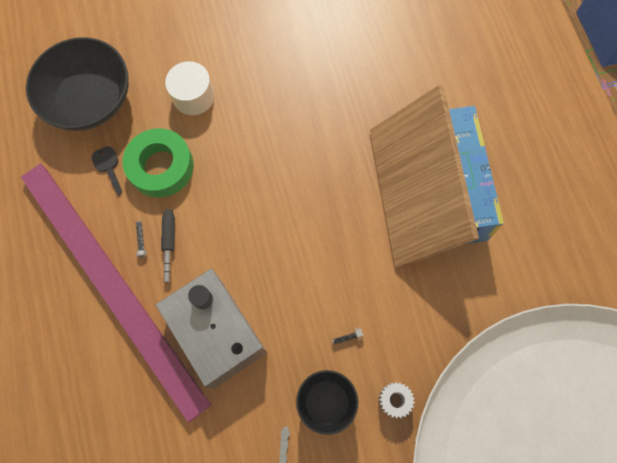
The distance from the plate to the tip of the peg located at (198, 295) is 1.8 centimetres.
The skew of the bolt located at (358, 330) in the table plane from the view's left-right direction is 17°.
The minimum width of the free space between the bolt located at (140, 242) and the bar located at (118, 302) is 2.1 centimetres.
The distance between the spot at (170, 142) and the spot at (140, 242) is 9.7 centimetres.
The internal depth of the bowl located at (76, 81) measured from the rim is 2.6 centimetres.
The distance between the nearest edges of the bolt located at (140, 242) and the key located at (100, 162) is 3.4 centimetres.
